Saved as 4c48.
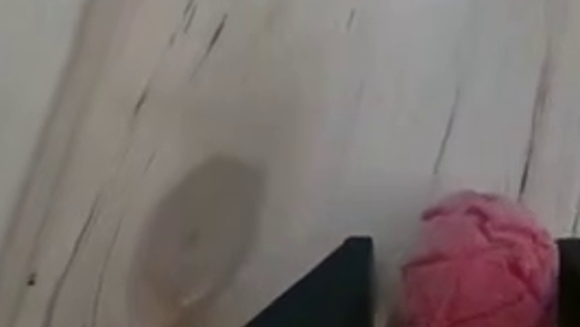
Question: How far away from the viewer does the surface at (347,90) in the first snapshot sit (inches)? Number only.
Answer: 4.2

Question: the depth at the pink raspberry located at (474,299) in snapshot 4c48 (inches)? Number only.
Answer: 3.4

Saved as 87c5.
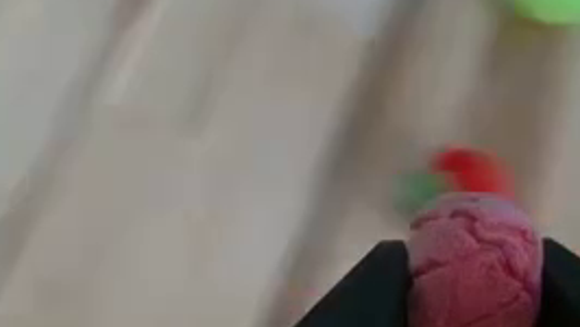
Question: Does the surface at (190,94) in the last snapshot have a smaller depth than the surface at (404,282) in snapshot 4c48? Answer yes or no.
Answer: No.

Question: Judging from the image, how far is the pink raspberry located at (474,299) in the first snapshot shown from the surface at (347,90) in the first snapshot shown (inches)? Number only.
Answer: 1.5

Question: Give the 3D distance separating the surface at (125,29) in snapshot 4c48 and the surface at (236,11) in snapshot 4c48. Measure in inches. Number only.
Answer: 0.7

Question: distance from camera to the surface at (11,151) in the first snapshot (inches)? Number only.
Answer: 4.3

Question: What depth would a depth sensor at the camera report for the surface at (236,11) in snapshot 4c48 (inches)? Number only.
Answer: 4.3

